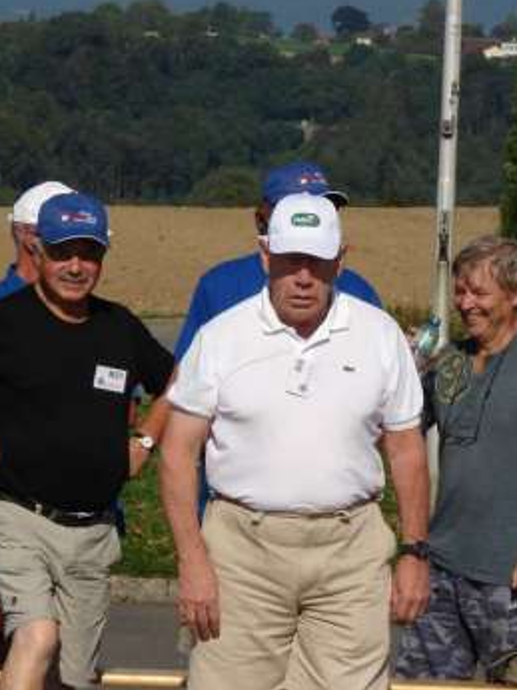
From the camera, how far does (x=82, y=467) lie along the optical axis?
9.17m

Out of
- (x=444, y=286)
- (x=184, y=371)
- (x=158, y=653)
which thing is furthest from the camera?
(x=444, y=286)

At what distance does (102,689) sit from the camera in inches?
545

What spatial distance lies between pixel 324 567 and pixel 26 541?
122cm

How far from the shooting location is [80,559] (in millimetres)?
9193

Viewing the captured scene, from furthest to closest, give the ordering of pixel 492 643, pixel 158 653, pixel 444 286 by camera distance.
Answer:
1. pixel 444 286
2. pixel 158 653
3. pixel 492 643

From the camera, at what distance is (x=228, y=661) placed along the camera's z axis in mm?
8298

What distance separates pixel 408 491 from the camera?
8.53 metres

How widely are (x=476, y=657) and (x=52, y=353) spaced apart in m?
1.79

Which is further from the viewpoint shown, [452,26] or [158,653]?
[452,26]

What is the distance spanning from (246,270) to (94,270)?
1.19 metres

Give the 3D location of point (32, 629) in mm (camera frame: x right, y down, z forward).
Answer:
(-622, 785, 9076)

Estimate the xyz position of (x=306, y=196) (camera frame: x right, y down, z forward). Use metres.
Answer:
(0.12, -0.37, 8.27)

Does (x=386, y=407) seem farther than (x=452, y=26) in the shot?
No

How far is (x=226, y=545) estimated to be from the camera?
326 inches

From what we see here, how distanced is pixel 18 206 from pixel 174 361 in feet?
2.15

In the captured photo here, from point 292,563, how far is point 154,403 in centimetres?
157

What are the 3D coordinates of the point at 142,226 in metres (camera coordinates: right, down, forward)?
(-2.41, -2.47, 68.56)

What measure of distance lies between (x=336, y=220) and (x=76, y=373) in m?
1.18

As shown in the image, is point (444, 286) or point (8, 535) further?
point (444, 286)

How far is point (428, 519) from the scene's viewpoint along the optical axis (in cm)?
893

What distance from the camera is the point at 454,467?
32.0 ft

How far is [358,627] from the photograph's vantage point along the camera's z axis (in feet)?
27.3
